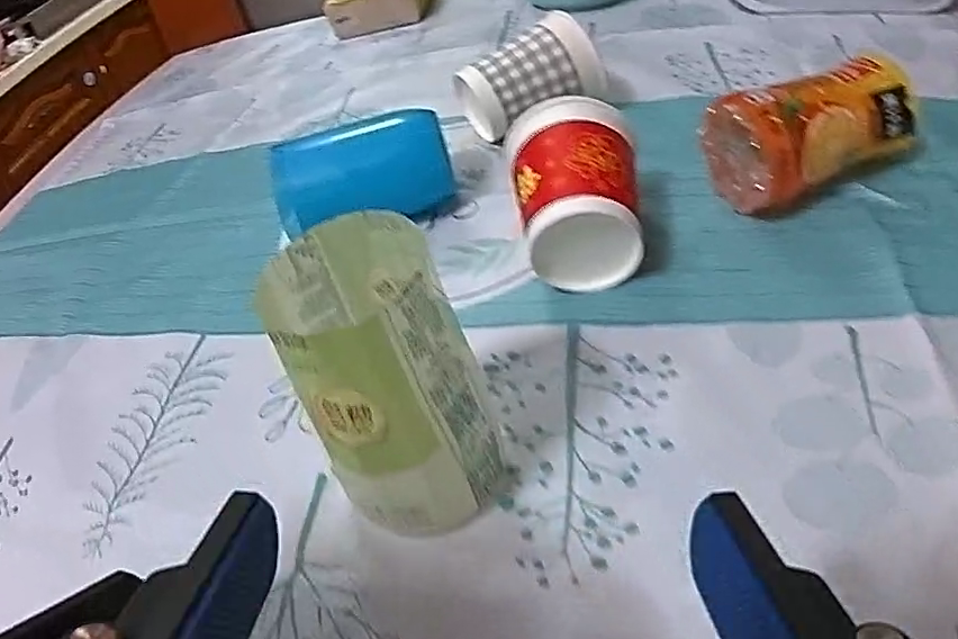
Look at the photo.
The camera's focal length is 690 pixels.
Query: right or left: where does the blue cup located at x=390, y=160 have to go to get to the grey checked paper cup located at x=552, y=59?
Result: right
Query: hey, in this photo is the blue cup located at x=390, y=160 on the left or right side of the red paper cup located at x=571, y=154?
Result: left
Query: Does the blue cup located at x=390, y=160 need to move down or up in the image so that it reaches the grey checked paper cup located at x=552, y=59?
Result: up
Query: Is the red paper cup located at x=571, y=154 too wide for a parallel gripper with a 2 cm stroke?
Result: yes
